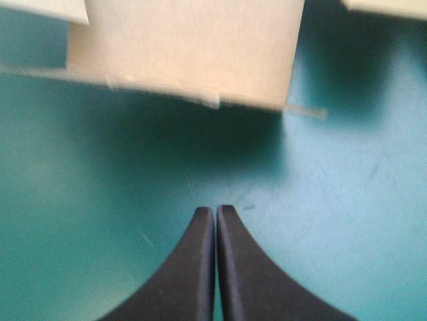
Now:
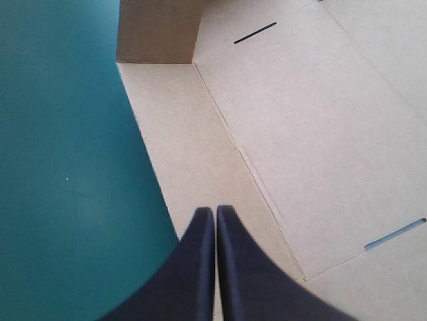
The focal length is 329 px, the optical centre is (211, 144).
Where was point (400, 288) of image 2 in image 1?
[361, 244]
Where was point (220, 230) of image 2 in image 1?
on the gripper
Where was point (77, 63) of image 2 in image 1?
out of view
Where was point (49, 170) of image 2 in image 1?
out of view
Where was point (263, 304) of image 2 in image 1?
on the gripper
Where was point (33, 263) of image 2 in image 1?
out of view
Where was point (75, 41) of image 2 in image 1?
out of view
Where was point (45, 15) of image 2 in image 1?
out of view
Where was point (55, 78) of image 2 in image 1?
out of view
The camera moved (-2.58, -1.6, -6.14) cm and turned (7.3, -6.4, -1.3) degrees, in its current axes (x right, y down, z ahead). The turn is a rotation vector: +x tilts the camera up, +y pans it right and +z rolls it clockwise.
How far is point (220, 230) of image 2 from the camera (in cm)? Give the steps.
In image 1: it moves with the camera, so can't triangulate
Estimated depth ≈ 9.7 cm
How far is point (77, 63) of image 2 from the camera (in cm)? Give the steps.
In image 1: out of view, so can't triangulate
Estimated depth ≈ 46.8 cm
